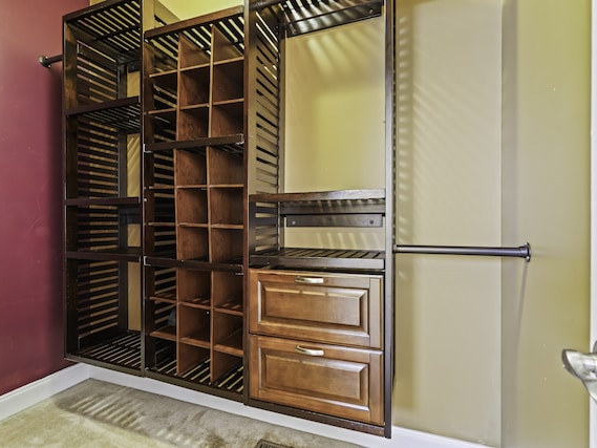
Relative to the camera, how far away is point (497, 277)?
4.44 ft

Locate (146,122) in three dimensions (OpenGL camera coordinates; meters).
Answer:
(-0.81, 0.54, -1.58)

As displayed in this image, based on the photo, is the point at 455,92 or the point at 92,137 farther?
the point at 92,137

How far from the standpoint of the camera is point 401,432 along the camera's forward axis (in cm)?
150

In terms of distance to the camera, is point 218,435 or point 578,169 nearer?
point 578,169

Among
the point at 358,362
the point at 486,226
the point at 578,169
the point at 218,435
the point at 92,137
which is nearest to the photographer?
the point at 578,169

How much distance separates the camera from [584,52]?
0.58 m

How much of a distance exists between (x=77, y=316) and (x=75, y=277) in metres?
0.25

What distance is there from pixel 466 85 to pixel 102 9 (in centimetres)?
200

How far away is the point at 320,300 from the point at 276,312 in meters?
0.21

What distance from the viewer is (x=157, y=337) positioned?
63.8 inches

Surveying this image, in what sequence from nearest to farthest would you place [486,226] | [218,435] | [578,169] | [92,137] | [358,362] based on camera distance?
[578,169] < [358,362] < [486,226] < [218,435] < [92,137]

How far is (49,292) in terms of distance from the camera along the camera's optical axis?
2.00 meters

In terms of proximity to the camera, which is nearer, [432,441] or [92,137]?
[432,441]

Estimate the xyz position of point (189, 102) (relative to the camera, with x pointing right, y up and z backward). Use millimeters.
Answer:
(-583, 650, -1592)

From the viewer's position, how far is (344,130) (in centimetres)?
161

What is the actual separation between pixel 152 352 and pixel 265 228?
0.93m

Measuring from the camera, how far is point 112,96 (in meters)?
2.15

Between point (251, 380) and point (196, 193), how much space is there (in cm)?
98

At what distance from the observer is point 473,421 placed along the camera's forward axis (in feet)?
4.58

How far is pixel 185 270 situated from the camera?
159cm

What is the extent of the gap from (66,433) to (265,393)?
1.24 meters

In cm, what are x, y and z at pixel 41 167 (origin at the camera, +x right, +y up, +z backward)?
(-169, 37, -194)
